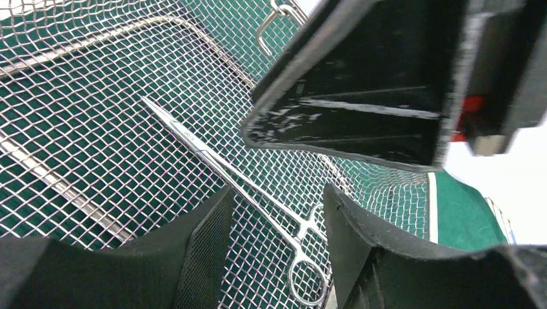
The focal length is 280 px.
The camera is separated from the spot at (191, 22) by 21.9 cm.
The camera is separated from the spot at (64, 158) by 12.6 cm.
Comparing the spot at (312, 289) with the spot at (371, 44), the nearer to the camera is the spot at (371, 44).
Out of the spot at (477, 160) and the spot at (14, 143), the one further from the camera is the spot at (477, 160).
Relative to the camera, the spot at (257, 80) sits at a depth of 24.2 cm.
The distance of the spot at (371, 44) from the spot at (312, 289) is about 15.3 cm.
